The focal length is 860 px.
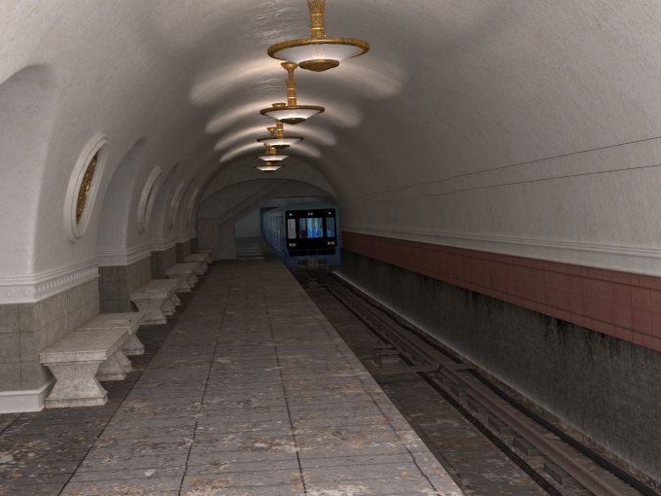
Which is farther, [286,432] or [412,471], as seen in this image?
[286,432]

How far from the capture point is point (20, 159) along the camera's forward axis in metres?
7.43

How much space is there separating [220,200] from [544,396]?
75.9 feet

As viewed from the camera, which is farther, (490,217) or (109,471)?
(490,217)

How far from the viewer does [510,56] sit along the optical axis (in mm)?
8944

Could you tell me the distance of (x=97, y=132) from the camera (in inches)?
358

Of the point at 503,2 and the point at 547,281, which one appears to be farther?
the point at 547,281

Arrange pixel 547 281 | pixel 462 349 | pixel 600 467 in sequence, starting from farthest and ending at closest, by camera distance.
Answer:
pixel 462 349 > pixel 547 281 > pixel 600 467

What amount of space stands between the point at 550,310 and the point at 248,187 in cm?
2343

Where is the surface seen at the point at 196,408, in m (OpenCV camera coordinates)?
(-1.17, 1.41, 7.59)

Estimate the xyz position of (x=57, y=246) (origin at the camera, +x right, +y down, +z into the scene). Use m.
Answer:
(-2.77, -0.01, 8.68)

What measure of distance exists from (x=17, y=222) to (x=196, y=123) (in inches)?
330

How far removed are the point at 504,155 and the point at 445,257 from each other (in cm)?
499

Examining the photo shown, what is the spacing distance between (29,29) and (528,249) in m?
7.53

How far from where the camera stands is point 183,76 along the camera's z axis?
1099 cm

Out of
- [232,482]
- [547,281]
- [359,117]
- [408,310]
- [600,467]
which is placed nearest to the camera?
[232,482]

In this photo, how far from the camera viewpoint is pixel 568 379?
10.5 meters

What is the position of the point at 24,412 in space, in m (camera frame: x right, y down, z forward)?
(-2.73, 1.47, 7.69)

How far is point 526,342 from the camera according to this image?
12.0 meters

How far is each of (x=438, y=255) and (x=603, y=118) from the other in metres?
8.71

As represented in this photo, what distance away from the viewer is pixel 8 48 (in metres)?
5.32

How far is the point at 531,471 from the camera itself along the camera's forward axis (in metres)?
9.26

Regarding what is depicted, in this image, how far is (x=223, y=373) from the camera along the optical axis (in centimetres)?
924
